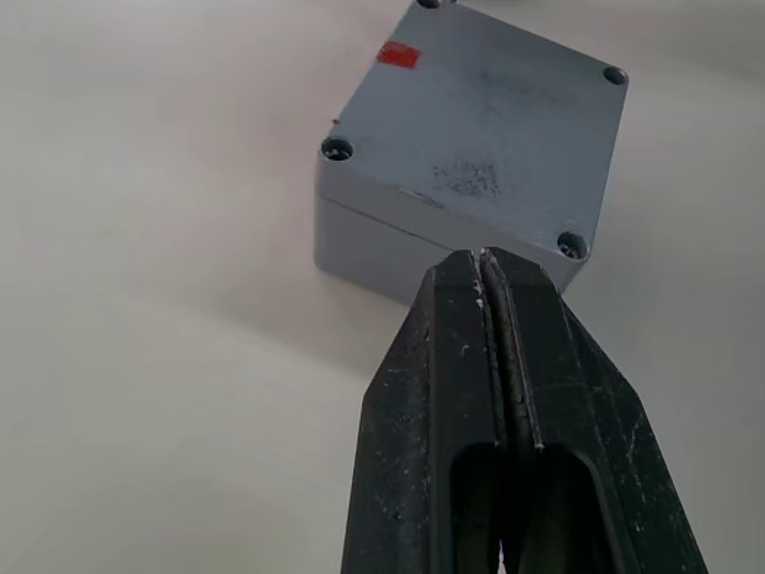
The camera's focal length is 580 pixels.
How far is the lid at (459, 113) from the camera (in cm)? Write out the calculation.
Actual size ≈ 6.5 cm
Endpoints: (367, 76), (606, 172)
Apparent size = √((606 − 367)² + (172 − 76)²) = 258 px
Depth = focal length × actual size ÷ apparent size = 580 × 6.5 ÷ 258 = 14.6 cm
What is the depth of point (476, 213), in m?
0.127
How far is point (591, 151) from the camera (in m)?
0.149
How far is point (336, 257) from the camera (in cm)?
15.4
